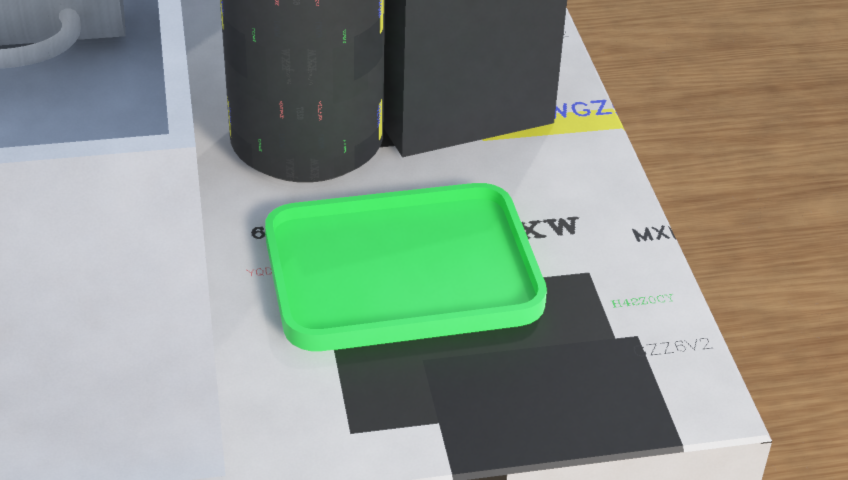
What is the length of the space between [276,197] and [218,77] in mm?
111

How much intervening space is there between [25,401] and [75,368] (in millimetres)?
25

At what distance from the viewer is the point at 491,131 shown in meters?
0.788

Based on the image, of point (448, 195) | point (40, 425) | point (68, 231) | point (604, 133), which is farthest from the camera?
point (604, 133)

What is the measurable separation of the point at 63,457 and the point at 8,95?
11.09 inches

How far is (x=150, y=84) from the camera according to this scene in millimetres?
814

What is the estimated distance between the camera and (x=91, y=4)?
804 mm

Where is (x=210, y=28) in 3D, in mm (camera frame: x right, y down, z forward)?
(-124, -123, 863)

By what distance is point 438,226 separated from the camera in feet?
2.398

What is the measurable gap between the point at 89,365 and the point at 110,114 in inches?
10.38

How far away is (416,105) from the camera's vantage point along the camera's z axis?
0.757 m

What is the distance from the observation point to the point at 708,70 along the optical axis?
2391mm

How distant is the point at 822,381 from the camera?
1.876 m

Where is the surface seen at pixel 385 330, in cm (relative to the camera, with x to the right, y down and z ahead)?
(-1.7, 4.1, 66.8)

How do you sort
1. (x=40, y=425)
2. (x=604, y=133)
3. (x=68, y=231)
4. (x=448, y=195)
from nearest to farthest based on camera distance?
1. (x=68, y=231)
2. (x=40, y=425)
3. (x=448, y=195)
4. (x=604, y=133)

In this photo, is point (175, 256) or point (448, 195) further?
point (448, 195)

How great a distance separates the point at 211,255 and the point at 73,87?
6.24 inches

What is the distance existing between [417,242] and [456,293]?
4.0 cm

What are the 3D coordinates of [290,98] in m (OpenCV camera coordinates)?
(-0.064, -0.068, 0.717)

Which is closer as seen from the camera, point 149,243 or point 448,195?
point 149,243

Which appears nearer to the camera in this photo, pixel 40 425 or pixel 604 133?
pixel 40 425

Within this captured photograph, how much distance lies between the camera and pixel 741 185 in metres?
2.170

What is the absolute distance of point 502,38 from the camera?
2.463ft
